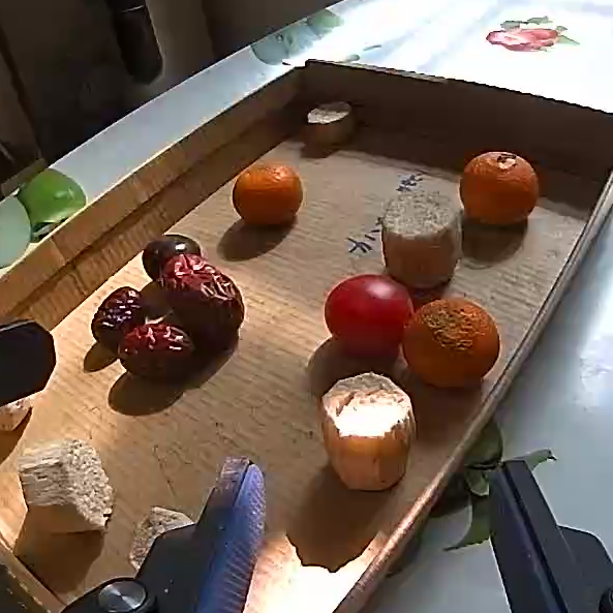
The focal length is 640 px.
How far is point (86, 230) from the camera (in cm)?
27.8
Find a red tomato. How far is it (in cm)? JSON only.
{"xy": [367, 311], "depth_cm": 21.9}
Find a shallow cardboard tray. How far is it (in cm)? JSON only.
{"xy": [332, 541], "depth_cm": 18.4}
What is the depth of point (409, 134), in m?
0.35
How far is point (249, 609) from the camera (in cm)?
17.0
